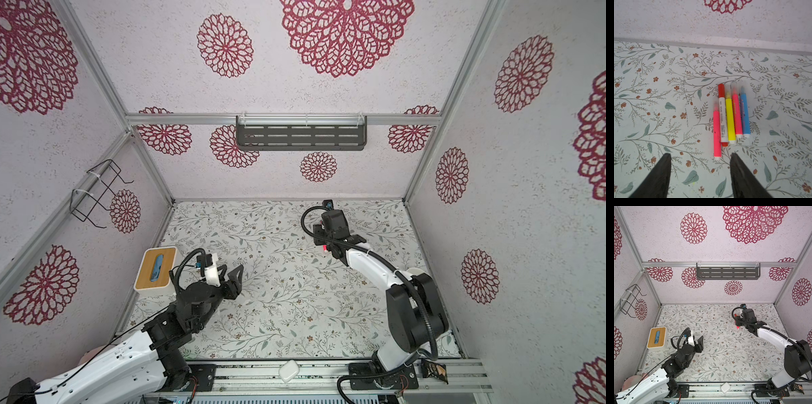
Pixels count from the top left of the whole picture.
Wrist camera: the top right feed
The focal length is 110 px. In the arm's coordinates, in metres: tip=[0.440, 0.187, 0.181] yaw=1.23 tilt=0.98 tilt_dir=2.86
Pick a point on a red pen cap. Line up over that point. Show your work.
Red pen cap: pixel (721, 90)
Where the gripper would land: (706, 161)
Gap right in the picture ≈ 0.044 m
Gap up in the picture ≈ 0.151 m
Picture right, in the arm's axes = (cos(yaw), sin(yaw)) = (cos(1.23), sin(1.23)) = (0.334, 0.942)
Picture up, in the arm's axes = (-sin(yaw), cos(yaw)) = (-0.942, 0.334)
Move = gap right × picture right + gap up × picture up = 0.044 × (0.334, 0.942) + 0.151 × (-0.942, 0.334) = (-0.128, 0.092) m
Goal = tip + move = (0.440, 0.187) + (-0.128, 0.092) = (0.312, 0.279) m
Distance to move = √((-0.128)² + 0.092²) = 0.158 m
Lined up before the move (within 0.02 m)? 0.158 ≥ 0.02, so no
